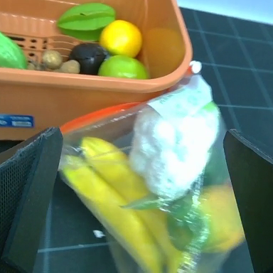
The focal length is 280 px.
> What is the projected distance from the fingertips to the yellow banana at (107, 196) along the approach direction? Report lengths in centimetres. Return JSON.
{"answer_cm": 2.2}
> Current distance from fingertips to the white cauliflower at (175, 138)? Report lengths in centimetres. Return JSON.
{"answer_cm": 10.6}
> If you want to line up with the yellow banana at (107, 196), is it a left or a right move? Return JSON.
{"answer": "left"}
